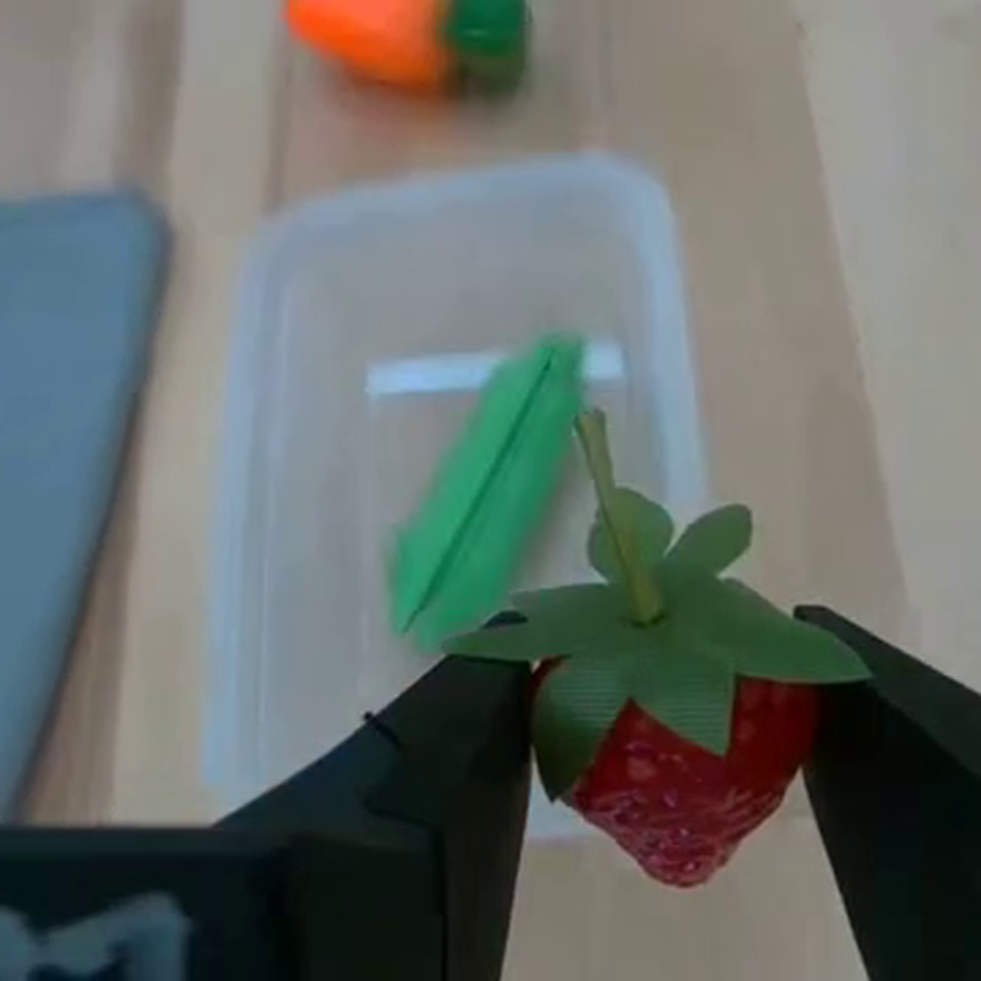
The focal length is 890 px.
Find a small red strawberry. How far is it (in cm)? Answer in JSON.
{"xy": [677, 671], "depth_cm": 8.4}
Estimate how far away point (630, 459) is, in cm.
25.3
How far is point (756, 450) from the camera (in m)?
0.249
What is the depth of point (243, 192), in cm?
30.7
